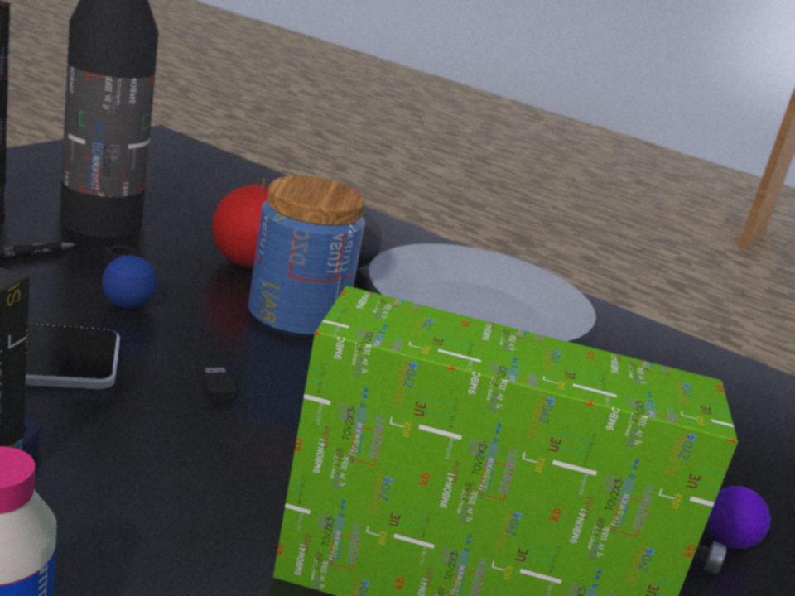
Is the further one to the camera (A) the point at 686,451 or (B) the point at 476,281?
(B) the point at 476,281

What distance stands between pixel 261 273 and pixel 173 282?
10.3cm

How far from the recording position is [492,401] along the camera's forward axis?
0.465 m

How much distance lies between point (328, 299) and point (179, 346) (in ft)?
0.403

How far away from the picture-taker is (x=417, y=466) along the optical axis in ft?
1.594

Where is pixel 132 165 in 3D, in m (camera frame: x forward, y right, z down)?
(0.888, -0.242, -0.120)

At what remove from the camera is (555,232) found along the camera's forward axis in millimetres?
3295

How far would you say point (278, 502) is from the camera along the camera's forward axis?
0.592 metres

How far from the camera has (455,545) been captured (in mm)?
499

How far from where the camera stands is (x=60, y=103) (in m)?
3.574

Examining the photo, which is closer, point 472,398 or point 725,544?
point 472,398

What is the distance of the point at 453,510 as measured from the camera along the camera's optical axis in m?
0.492

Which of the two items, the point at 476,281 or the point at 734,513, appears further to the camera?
the point at 476,281

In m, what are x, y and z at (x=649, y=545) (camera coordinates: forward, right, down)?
(0.478, 0.124, 0.121)

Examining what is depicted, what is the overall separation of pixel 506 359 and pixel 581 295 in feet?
1.530

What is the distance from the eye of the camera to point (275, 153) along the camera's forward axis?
3514 mm

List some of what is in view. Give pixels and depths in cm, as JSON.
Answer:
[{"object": "ball", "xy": [129, 281], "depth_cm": 75.8}]

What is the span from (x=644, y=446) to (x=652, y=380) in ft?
0.143
